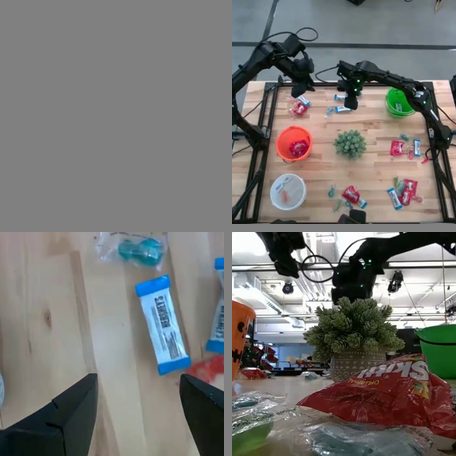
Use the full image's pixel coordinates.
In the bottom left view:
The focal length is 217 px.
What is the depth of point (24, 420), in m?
0.064
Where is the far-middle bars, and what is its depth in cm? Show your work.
Location: (163, 325)
Edges: (151, 279), (176, 370)
Span in pixels = √((176 - 151)² + (370 - 279)²) = 94 px
Physical span ≈ 9.3 cm
Distance from the camera = focal length × physical span / span in pixels = 217 × 9.3 / 94 = 21.5 cm
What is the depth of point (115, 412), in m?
0.240
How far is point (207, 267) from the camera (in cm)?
21.3
